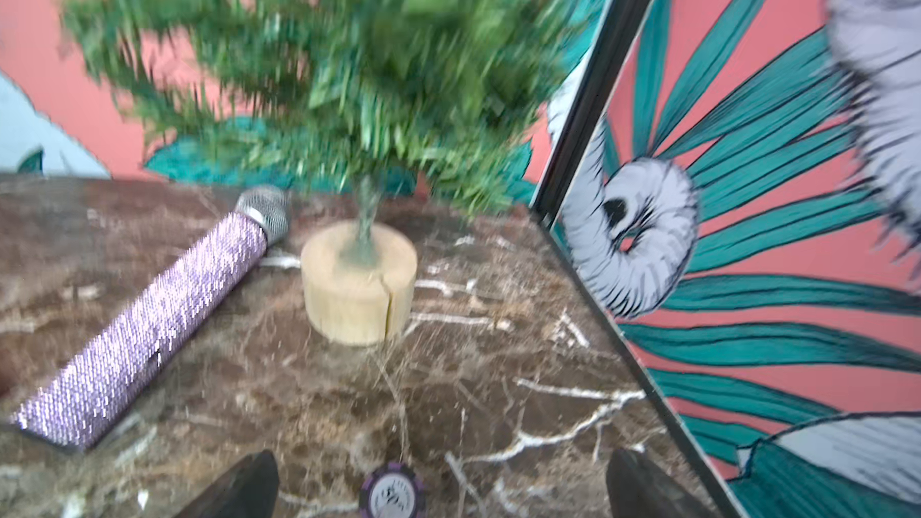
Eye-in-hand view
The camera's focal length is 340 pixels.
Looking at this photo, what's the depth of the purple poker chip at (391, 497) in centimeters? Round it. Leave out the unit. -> 21
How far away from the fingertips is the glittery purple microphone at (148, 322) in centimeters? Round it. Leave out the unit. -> 23
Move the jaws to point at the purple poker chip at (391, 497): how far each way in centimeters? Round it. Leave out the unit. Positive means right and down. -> [-3, 12]
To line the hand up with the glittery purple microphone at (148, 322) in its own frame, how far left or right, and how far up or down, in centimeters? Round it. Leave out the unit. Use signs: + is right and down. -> [-19, 4]
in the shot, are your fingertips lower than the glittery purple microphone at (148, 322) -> yes
